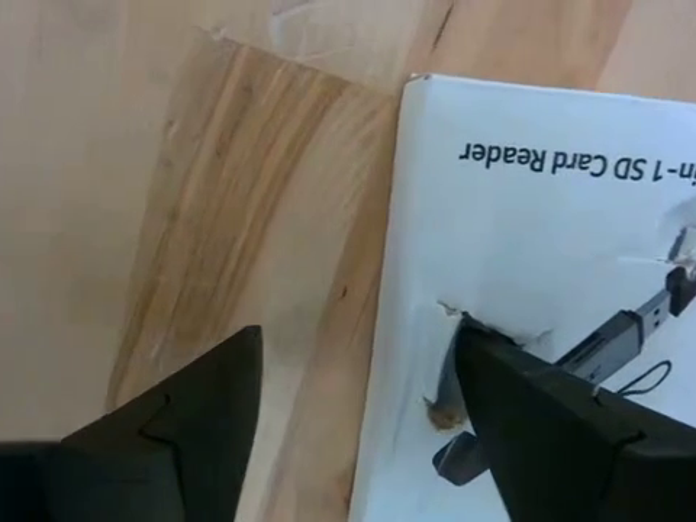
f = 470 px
Query: Can you tell if point (306, 357) is closer to the camera than point (585, 429)?
A) No
B) Yes
Result: A
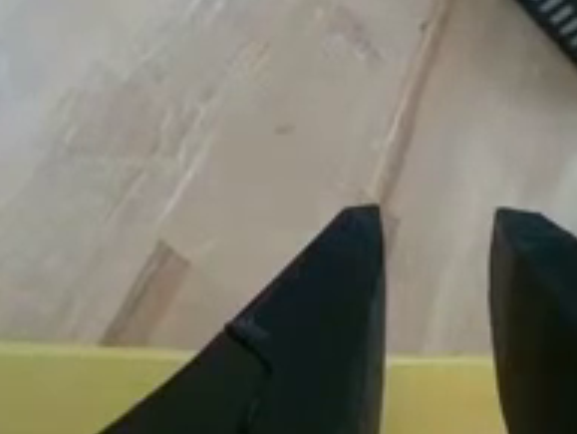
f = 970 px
Query: Can you tell if point (144, 303) is closer to the camera than point (324, 7)?
A) Yes
B) No
Result: A
